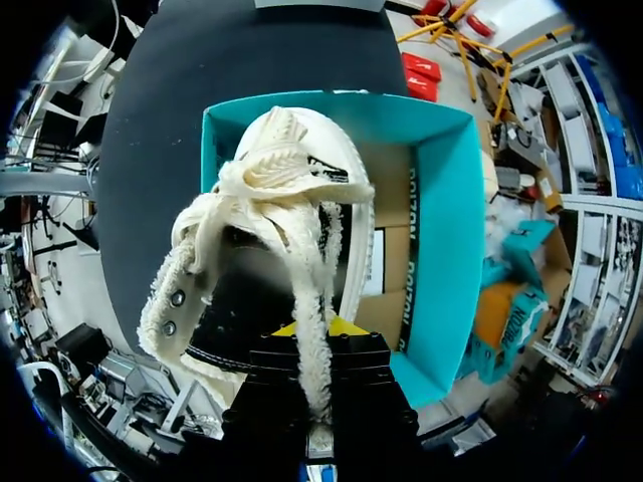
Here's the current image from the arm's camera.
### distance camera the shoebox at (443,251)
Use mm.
The distance between the lens and the shoebox at (443,251) is 260 mm.

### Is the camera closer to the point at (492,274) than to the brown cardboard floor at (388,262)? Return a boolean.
false

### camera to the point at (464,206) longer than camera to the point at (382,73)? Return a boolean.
false

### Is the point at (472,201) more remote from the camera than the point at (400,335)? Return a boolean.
false

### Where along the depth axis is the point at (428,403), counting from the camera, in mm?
The point at (428,403) sits 222 mm from the camera.

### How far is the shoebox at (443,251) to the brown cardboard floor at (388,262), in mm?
Taking depth into account, the shoebox at (443,251) and the brown cardboard floor at (388,262) are 104 mm apart.

